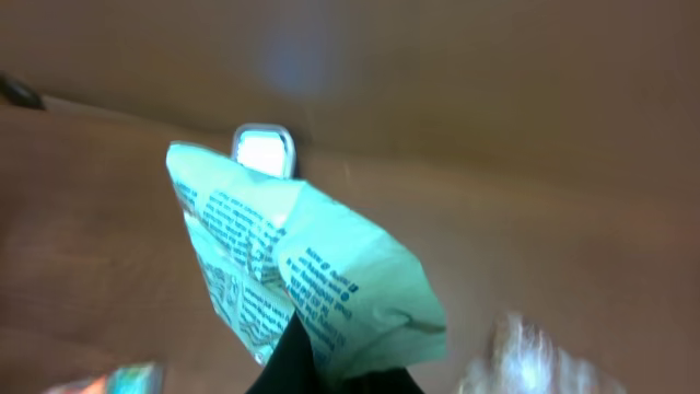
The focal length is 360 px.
How far is the green packet @ [296, 275] from where the picture was taken (centimetres)?
8.0 cm.
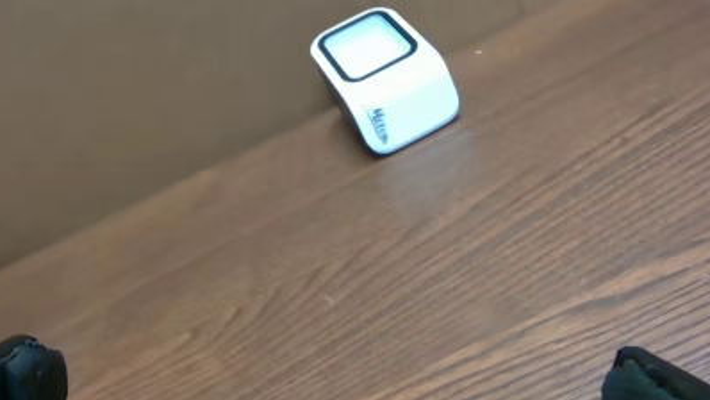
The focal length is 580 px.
How far is the scanner @ [382, 83] from where the picture was taken (centimetres)?
47.6 cm.
